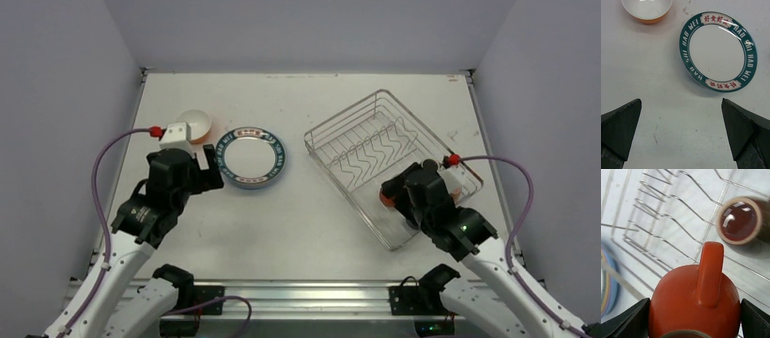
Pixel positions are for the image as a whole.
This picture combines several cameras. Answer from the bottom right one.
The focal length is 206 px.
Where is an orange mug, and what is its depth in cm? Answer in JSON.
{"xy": [695, 313], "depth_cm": 10.8}
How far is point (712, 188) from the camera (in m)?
0.315
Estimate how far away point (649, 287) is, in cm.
40.2
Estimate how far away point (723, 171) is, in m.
0.304
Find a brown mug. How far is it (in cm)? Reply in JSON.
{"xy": [744, 221], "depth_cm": 17.4}
